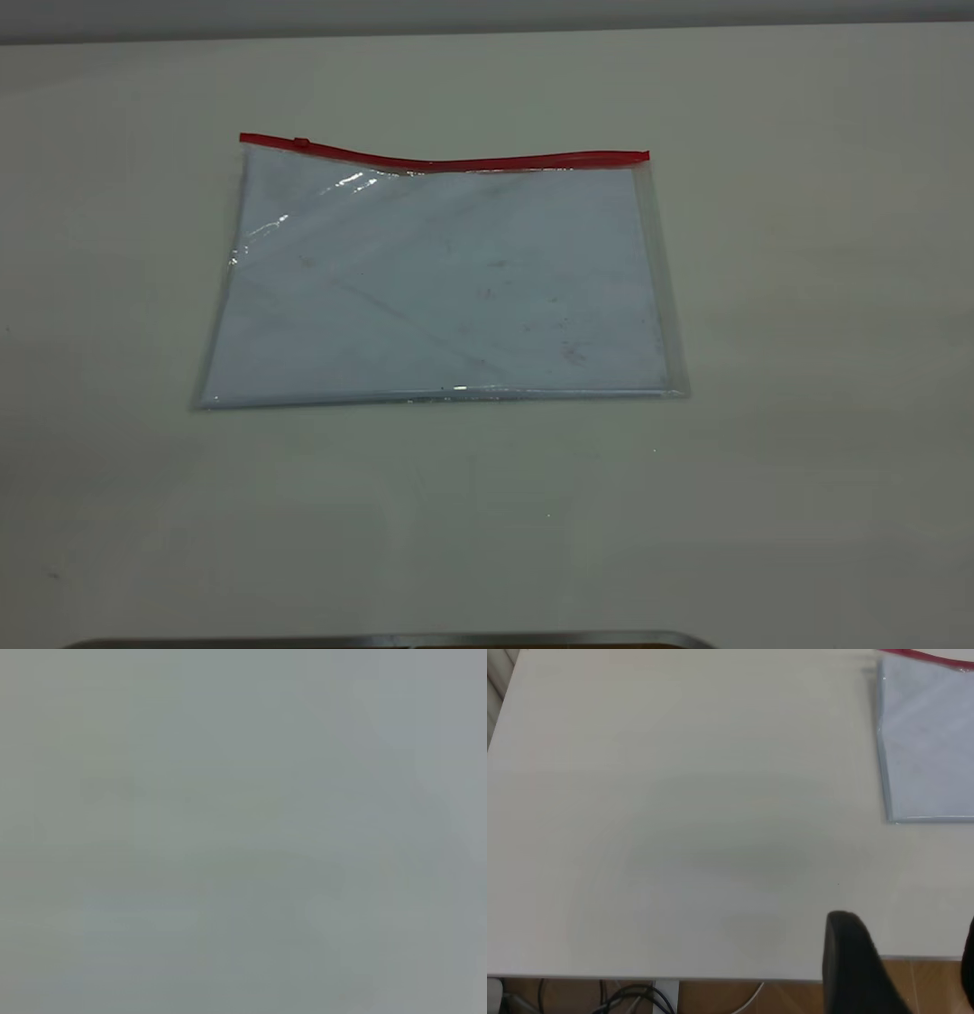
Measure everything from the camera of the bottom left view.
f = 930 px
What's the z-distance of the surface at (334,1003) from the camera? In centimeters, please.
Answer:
Roughly 51.0 cm from the viewpoint.
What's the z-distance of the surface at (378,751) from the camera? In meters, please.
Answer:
About 0.606 m from the camera.
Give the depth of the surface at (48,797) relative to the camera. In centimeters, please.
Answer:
It's about 57.0 cm away.
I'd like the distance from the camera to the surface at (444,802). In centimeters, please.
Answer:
Approximately 58.7 cm.
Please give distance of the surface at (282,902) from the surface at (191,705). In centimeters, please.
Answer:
About 15.7 cm, straight-line.
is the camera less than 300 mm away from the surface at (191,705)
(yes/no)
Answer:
no
